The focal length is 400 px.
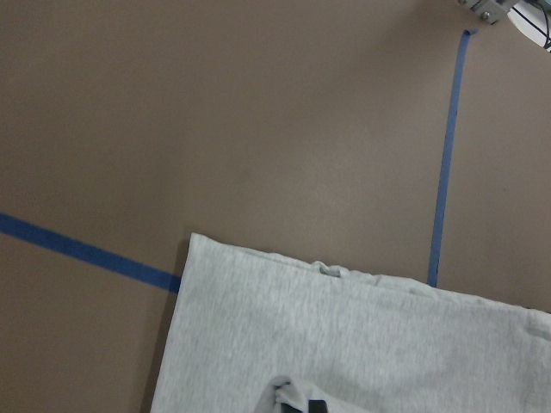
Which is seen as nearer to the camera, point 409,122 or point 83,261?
point 83,261

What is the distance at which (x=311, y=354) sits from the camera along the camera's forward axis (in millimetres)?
276

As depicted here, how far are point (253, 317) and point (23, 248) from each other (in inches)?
5.74

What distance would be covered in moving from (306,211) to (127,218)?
12.9 cm

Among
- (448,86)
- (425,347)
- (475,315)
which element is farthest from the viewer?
(448,86)

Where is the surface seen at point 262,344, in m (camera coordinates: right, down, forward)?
(-0.009, 0.091, 0.269)

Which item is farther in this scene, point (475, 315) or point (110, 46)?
point (475, 315)

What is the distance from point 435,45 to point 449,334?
0.919ft

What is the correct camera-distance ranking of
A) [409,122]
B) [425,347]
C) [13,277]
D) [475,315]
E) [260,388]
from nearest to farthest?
[13,277]
[260,388]
[425,347]
[475,315]
[409,122]

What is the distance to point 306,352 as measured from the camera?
276mm

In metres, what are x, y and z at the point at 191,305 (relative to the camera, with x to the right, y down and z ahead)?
(-0.054, 0.062, 0.257)

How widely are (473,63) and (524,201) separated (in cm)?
15.3

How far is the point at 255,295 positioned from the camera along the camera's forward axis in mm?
272

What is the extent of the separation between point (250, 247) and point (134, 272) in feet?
0.259

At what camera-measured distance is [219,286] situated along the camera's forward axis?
0.875ft

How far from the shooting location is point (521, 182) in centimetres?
40.6

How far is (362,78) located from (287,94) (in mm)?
80

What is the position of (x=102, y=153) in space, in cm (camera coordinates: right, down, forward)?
(-11.3, -3.6, 26.1)

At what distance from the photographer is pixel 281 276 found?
0.933 feet

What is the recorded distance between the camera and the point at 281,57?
33.2 cm

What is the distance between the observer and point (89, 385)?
22.8 cm

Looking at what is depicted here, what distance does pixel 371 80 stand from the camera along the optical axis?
1.188 ft

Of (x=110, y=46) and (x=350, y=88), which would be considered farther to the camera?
(x=350, y=88)
